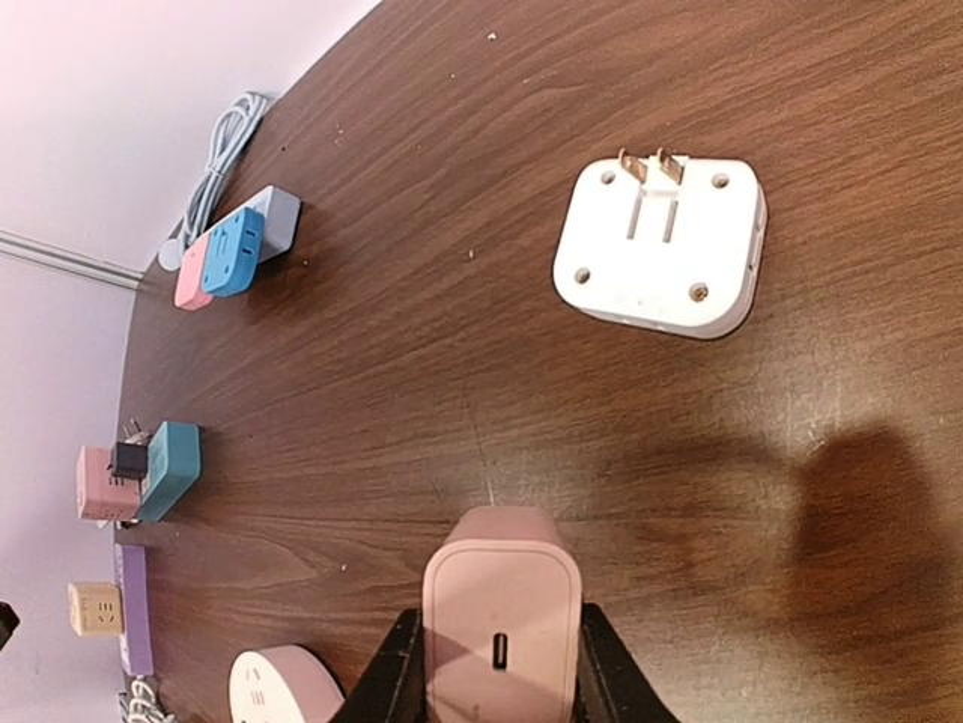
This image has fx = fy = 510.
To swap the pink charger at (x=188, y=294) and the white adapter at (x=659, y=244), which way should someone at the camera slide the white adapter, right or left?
Left

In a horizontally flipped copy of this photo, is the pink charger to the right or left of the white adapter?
Right

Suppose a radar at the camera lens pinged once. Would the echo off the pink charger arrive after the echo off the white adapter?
Yes

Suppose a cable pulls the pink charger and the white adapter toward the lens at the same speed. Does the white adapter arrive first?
Yes

